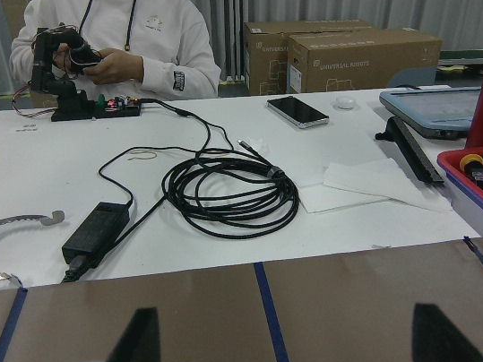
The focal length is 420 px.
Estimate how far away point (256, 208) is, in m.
0.645
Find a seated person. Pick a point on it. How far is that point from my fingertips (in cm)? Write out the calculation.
Where the fingertips would meet: pixel (283, 314), depth ≈ 16.0 cm
Seated person: pixel (116, 39), depth ≈ 122.5 cm
Ahead = object depth - fingertip depth = 122.5 - 16.0 = 106.5 cm
Right of the fingertips ≈ -41.1 cm
Down from the fingertips ≈ -42.5 cm
Total distance = √(ahead² + right² + down²) = √(106.5² + (-41.1)² + (-42.5)²) = 121.8 cm
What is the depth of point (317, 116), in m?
0.945
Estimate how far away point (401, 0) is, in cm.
327.8
